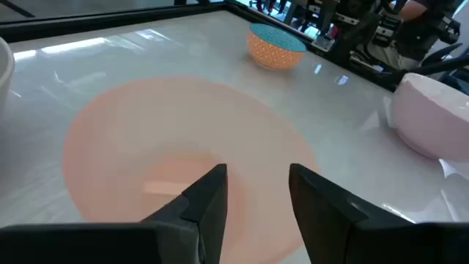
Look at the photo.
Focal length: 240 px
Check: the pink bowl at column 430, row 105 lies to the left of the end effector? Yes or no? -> No.
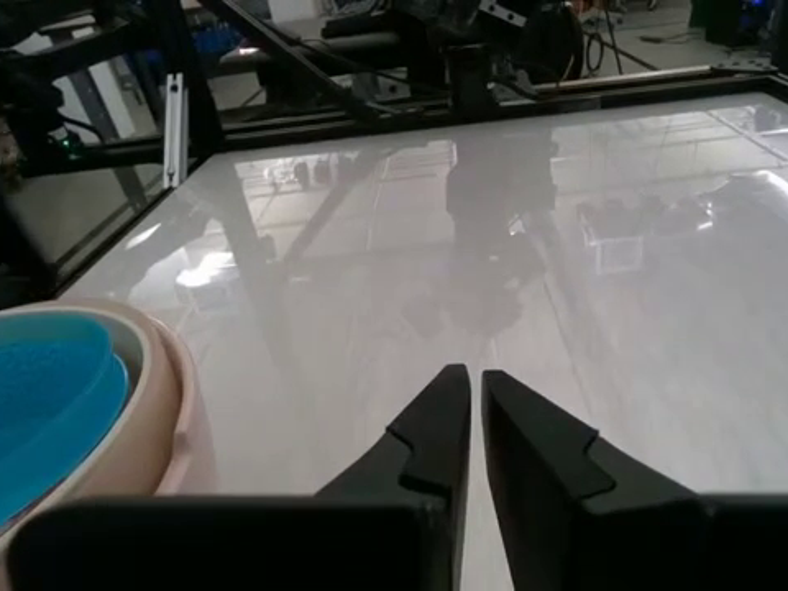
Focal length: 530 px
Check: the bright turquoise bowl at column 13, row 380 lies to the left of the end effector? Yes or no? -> Yes.
